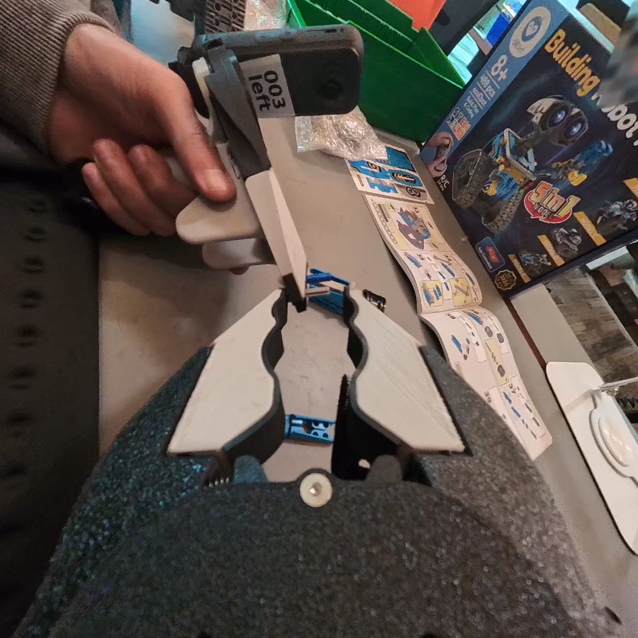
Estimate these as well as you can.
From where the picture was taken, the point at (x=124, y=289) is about 18.3 centimeters away.
